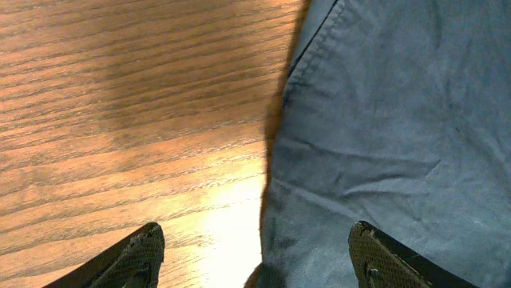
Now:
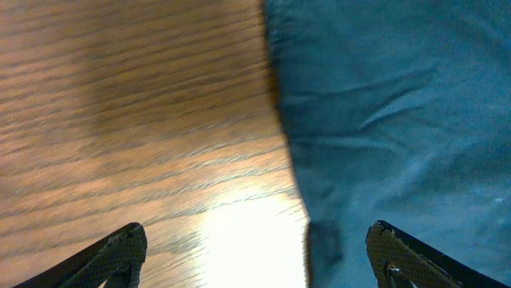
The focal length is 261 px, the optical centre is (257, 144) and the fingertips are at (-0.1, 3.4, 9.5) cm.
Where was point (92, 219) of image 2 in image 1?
[121, 210]
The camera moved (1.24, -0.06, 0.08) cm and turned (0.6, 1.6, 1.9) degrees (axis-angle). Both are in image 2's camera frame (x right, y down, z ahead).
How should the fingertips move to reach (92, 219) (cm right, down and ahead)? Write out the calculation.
Same point in image 1: (121, 210)
Lens distortion: small
Without the rotation = (121, 210) rotated by (-0.6, -1.6, -1.9) degrees = (114, 219)
Parallax in x = 114 - 92 = 22 px
Pixels from centre = 114 - 257 = -143 px
Depth = (focal length * move right - pixels from centre * move ahead) / parallax = (261 * 1.24 - (-143) * 0.08) / 22 = (323.64 - (-11.44)) / 22 = 335.08 / 22 = 15.2 cm
Right of the camera: about -9.8 cm
Down from the camera: about 4.5 cm
Offset = (right, down, depth) - fingertips = (-9.8, 4.5, 15.2) - (-0.1, 3.4, 9.5) = (-9.7, 1.1, 5.7) cm
Is that point where the fingertips would close? no
